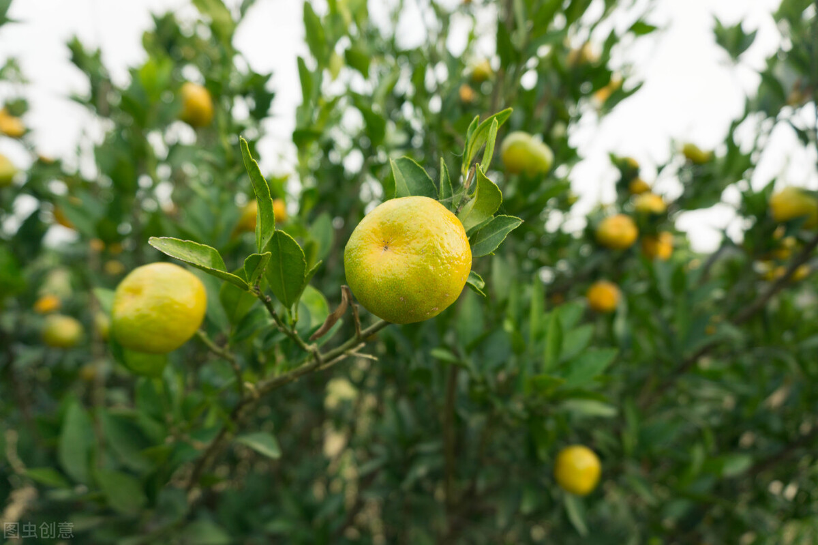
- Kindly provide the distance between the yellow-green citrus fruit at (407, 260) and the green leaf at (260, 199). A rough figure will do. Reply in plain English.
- Measured point to point, the yellow-green citrus fruit at (407, 260) and the green leaf at (260, 199) are 8 cm apart.
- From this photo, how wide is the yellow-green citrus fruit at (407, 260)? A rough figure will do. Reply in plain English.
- The yellow-green citrus fruit at (407, 260) measures 6 cm across.
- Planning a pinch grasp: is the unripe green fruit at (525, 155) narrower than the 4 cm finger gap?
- no
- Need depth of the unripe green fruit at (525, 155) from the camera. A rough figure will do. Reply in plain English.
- Seen from the camera, the unripe green fruit at (525, 155) lies at a depth of 52 cm.
